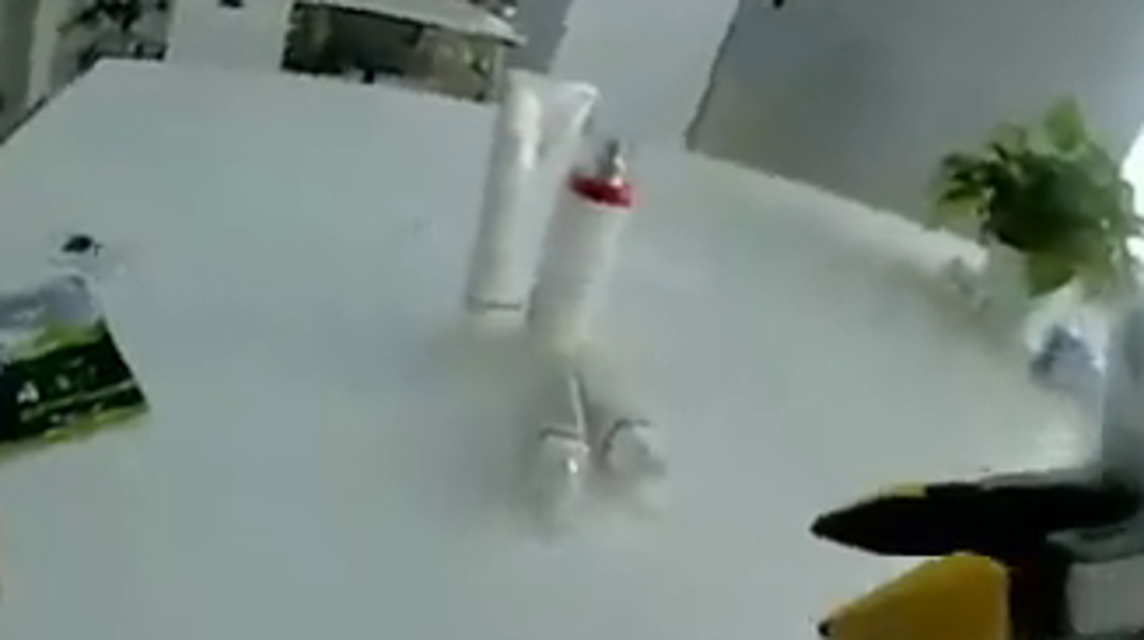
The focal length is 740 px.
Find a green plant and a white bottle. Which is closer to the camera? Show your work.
Green plant: at (1044, 190), depth ≈ 96.1 cm
White bottle: at (592, 208), depth ≈ 46.4 cm
Compare the depths: 46.4 < 96.1
Closer to the camera: white bottle
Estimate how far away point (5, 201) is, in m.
0.44
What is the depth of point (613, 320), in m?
0.61
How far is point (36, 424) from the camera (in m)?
0.29
